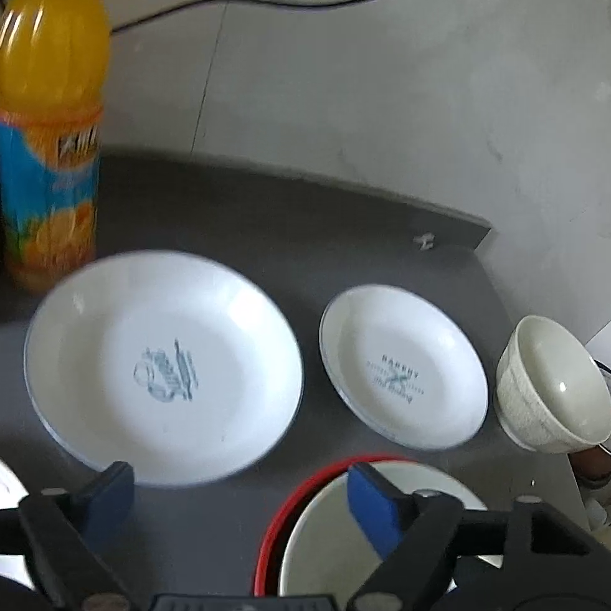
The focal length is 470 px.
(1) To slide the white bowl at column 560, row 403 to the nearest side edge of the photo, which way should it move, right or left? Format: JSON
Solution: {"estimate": "right"}
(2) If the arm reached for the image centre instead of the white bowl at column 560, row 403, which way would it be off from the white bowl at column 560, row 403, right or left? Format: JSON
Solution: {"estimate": "left"}
